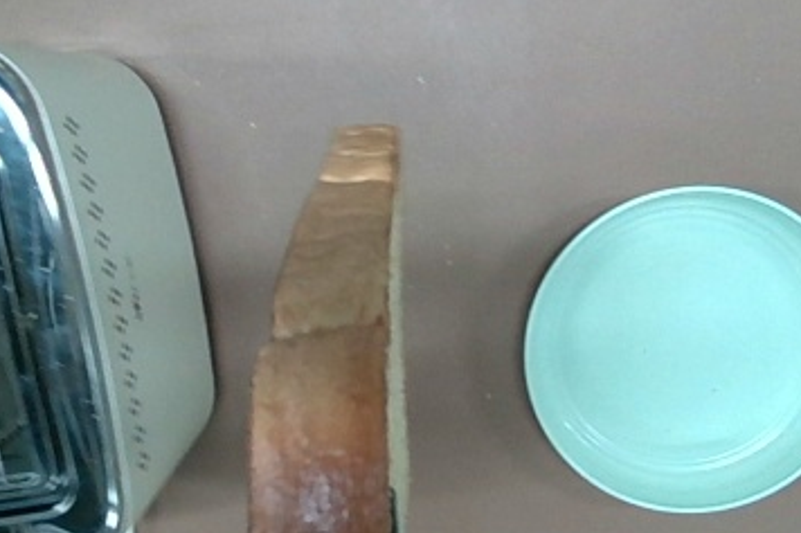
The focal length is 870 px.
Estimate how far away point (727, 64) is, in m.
0.511
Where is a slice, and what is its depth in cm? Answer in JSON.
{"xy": [329, 403], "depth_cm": 11.7}
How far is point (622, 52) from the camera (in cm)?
51.3
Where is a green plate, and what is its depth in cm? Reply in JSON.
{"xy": [696, 349], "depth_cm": 52.8}
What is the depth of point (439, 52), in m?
0.519
